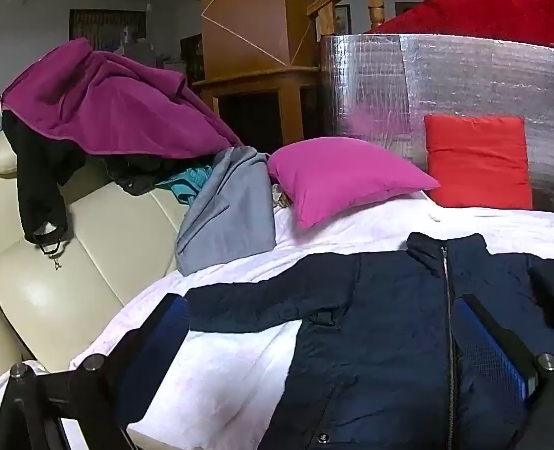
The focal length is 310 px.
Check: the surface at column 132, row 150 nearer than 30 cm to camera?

No.

